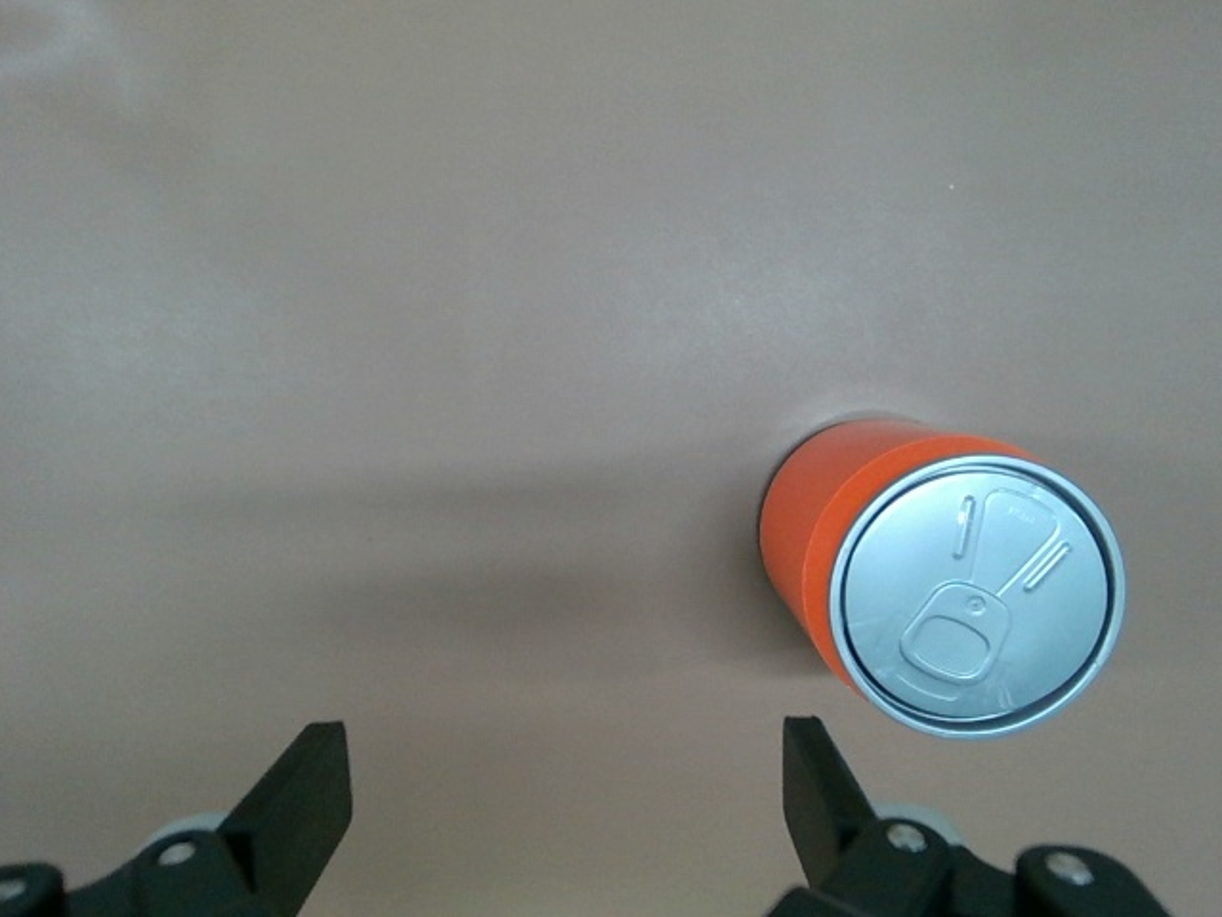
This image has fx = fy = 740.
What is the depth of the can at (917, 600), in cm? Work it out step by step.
Actual size ≈ 16.4 cm
Endpoints: (858, 691), (1019, 449)
Size in the image = √((1019 − 858)² + (691 − 449)²) = 291 px
Distance from the camera = focal length × actual size ÷ size in the image = 740 × 16.4 ÷ 291 = 41.7 cm
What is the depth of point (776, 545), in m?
0.538
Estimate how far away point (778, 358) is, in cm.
60.1
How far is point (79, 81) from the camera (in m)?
0.603
